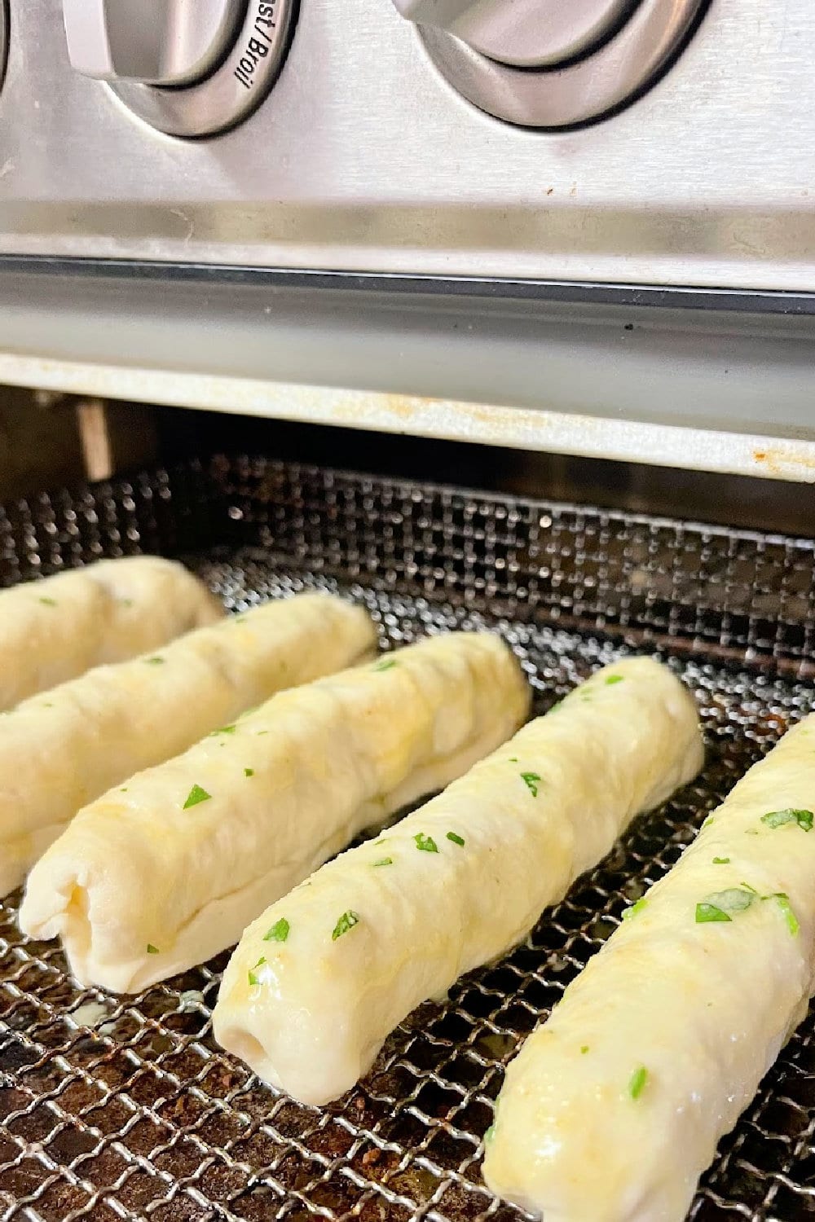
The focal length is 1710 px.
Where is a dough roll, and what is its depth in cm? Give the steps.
Position in the image: (263, 806)
Endpoints: (36, 934), (512, 655)
Apparent size = sqrt((512 - 36)^2 + (934 - 655)^2) = 552 px
True size: about 11.0 cm
Distance = focal length * true size / apparent size = 1710 * 11.0 / 552 = 34.1 cm
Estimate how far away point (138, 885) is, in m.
0.315
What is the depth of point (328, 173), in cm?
29.0
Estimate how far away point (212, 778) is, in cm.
33.7
